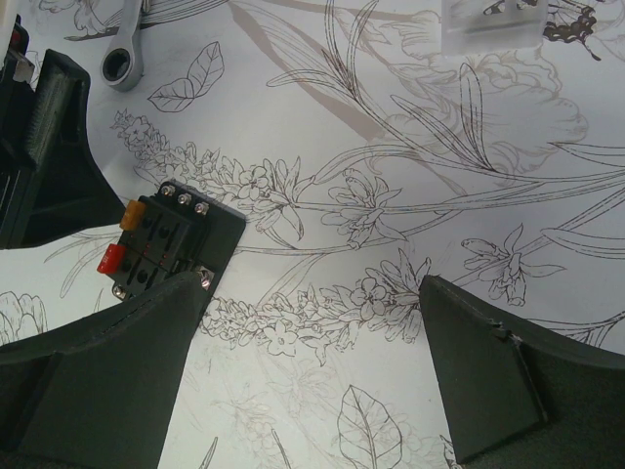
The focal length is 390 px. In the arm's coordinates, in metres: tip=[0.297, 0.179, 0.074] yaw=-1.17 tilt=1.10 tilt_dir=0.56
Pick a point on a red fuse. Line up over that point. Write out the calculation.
Red fuse: pixel (115, 251)
Where the gripper would land: (344, 292)
Gap right in the picture ≈ -0.136 m
Gap up in the picture ≈ 0.026 m
Picture right, in the arm's axes = (cos(yaw), sin(yaw)) = (cos(-1.17), sin(-1.17)) = (0.390, -0.921)
Picture up, in the arm's axes = (-sin(yaw), cos(yaw)) = (0.921, 0.390)
Move = gap right * picture right + gap up * picture up = -0.136 * (0.390, -0.921) + 0.026 * (0.921, 0.390) = (-0.029, 0.135) m
Target = tip + move = (0.297, 0.179) + (-0.029, 0.135) = (0.268, 0.314) m
Length of the move = sqrt((-0.029)^2 + 0.135^2) = 0.138 m
Lined up before moving (within 0.02 m)? 0.138 >= 0.02, so no
